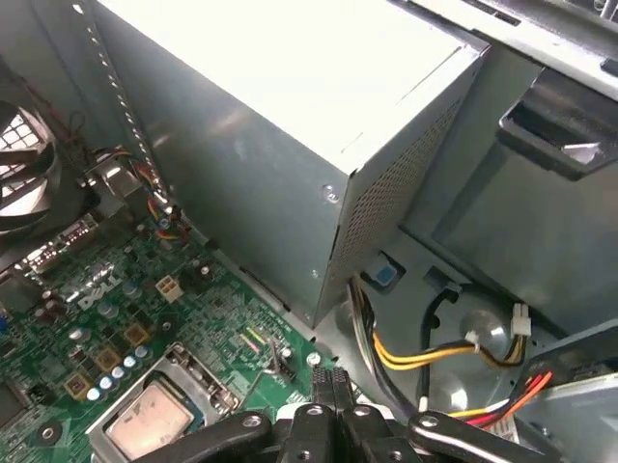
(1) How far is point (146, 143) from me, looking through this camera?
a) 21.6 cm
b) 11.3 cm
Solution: a
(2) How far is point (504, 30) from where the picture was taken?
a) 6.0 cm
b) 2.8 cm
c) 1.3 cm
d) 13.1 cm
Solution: d
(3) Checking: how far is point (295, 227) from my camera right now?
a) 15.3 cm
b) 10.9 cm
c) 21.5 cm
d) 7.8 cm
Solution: a
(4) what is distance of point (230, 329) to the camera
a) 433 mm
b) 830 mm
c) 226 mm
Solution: c
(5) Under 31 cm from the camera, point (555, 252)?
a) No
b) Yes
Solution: b
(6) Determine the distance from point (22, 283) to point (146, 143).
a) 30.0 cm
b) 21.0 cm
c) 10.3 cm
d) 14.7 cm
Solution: c
